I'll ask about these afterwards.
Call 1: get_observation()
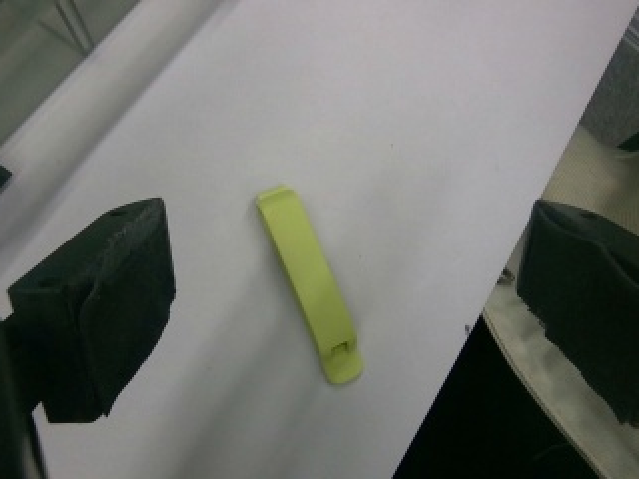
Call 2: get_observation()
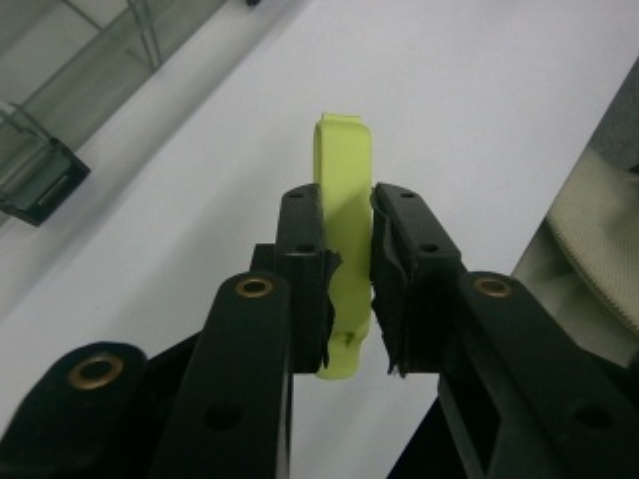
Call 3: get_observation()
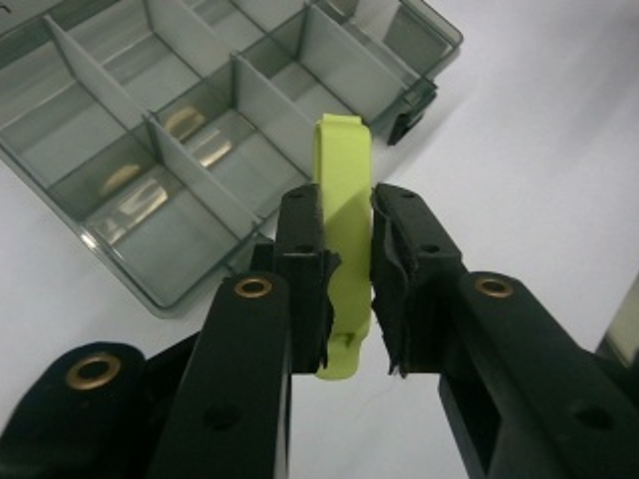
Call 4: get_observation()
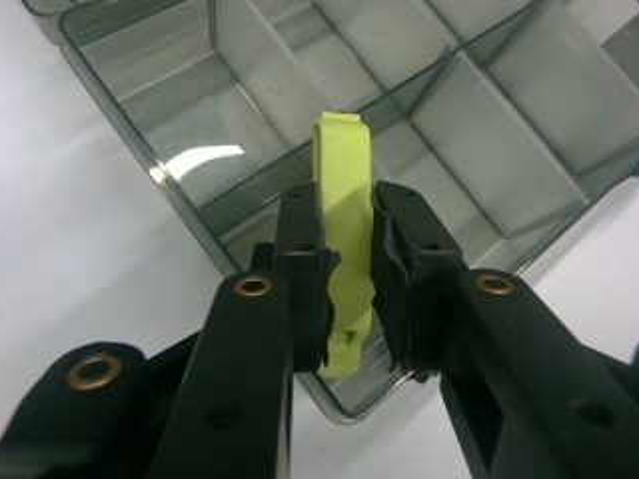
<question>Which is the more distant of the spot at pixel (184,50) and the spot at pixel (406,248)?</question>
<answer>the spot at pixel (184,50)</answer>
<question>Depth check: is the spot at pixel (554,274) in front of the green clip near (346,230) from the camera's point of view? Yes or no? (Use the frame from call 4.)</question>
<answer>no</answer>
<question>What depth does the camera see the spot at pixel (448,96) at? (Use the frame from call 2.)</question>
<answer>194 millimetres</answer>
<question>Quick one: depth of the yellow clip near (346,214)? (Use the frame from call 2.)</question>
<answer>98 millimetres</answer>
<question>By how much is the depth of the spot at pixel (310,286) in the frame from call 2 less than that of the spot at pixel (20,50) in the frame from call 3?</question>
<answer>105 millimetres</answer>
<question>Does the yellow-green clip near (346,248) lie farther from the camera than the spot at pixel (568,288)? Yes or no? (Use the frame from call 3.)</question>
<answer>no</answer>
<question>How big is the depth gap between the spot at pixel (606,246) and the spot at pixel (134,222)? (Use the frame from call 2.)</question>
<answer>89 millimetres</answer>
